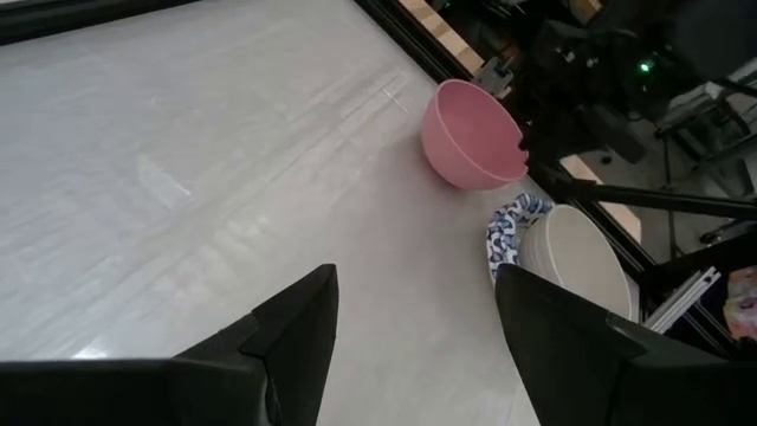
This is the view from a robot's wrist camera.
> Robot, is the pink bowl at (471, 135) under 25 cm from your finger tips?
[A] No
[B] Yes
[A]
